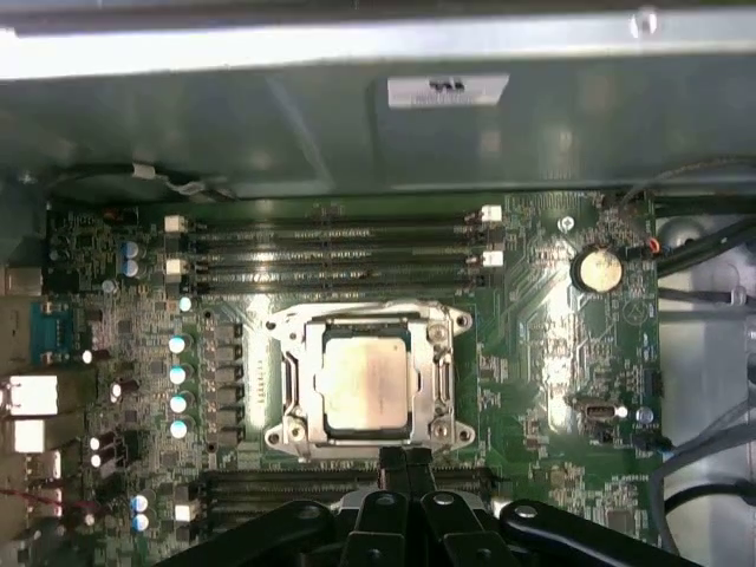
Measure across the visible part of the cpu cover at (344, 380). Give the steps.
Real size ≈ 8.2 cm
Edge pixels: (282, 382), (454, 378)
Size in pixels = √((454 - 282)² + (382 - 378)²) = 172 px
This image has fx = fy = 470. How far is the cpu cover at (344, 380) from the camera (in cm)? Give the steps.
Depth = focal length · real size / size in pixels = 470 · 8.2 / 172 = 22.4 cm
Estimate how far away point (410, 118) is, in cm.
14.0
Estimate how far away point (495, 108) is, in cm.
13.3
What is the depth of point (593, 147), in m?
0.17
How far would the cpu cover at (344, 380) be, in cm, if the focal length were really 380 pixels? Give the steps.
Depth = focal length · real size / size in pixels = 380 · 8.2 / 172 = 18.1 cm
